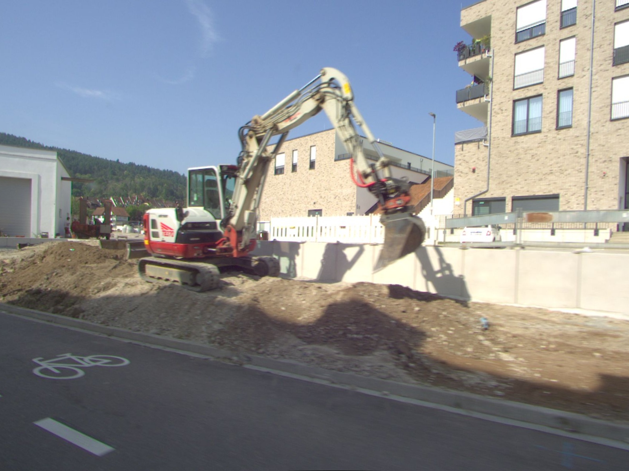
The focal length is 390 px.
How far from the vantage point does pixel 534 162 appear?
25.0 metres

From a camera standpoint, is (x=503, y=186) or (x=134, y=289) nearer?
(x=134, y=289)

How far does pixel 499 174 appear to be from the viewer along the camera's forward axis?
26633 millimetres

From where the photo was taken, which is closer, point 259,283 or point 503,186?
point 259,283

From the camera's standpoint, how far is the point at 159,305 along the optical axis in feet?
24.2

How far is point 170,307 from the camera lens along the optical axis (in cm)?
726

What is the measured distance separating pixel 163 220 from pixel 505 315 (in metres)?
7.04

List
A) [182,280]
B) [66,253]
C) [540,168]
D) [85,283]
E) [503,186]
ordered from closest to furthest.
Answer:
[182,280] → [85,283] → [66,253] → [540,168] → [503,186]

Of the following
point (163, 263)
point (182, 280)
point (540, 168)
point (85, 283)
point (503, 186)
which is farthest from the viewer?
point (503, 186)

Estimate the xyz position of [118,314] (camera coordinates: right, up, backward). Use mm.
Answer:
(-3746, -1468, -7553)

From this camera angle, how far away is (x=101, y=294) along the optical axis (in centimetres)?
880

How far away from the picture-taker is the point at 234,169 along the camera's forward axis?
921 cm

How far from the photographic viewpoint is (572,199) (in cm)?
2324

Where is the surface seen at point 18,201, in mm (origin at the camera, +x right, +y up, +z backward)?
(-20225, 2192, -27413)

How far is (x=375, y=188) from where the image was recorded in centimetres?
652

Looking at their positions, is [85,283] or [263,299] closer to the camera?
[263,299]

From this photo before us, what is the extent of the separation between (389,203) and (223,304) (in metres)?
3.31

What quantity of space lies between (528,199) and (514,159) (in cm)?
289

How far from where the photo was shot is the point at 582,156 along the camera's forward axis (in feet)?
75.3

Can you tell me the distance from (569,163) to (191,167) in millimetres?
23732

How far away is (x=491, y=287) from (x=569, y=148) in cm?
2135

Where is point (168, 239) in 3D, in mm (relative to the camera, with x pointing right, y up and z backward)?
(-3073, -76, -8294)

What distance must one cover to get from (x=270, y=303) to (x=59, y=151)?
92.3ft
